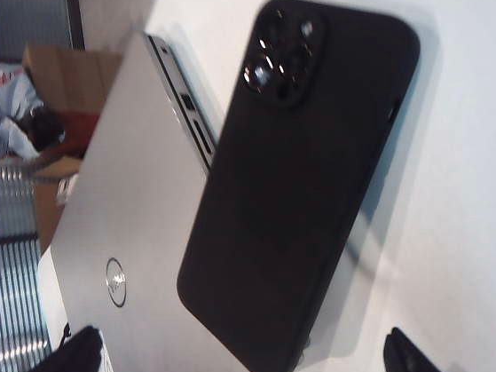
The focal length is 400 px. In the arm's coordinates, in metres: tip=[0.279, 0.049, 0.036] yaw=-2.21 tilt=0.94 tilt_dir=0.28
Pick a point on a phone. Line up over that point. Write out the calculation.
Phone: pixel (326, 73)
Where the gripper would land: (425, 281)
Error right in the image ≈ -0.035 m
Error up in the image ≈ 0.080 m
Image right, in the arm's axes = (cos(yaw), sin(yaw)) = (cos(-2.21), sin(-2.21)) = (-0.597, -0.803)
Image up, in the arm's axes = (-sin(yaw), cos(yaw)) = (0.803, -0.597)
Move = error right × image right + error up × image up = -0.035 × (-0.597, -0.803) + 0.080 × (0.803, -0.597) = (0.085, -0.020) m
Goal = tip + move = (0.279, 0.049) + (0.085, -0.020) = (0.364, 0.029) m
Length of the move = √(0.085² + (-0.020)²) = 0.087 m
Lined up before moving (within 0.02 m)? 0.087 ≥ 0.02, so no
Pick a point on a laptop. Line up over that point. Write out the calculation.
Laptop: pixel (119, 243)
Where the gripper would land: (425, 281)
Error right in the image ≈ -0.242 m
Error up in the image ≈ -0.019 m (measured in the arm's xy plane; from this camera angle, the point appears above the landing spot)
Image right, in the arm's axes = (cos(yaw), sin(yaw)) = (cos(-2.21), sin(-2.21)) = (-0.597, -0.803)
Image up, in the arm's axes = (-sin(yaw), cos(yaw)) = (0.803, -0.597)
Move = error right × image right + error up × image up = -0.242 × (-0.597, -0.803) + (-0.019) × (0.803, -0.597) = (0.129, 0.206) m
Goal = tip + move = (0.279, 0.049) + (0.129, 0.206) = (0.408, 0.255) m
Length of the move = √(0.129² + 0.206²) = 0.243 m
Lined up before moving (within 0.02 m)? 0.243 ≥ 0.02, so no
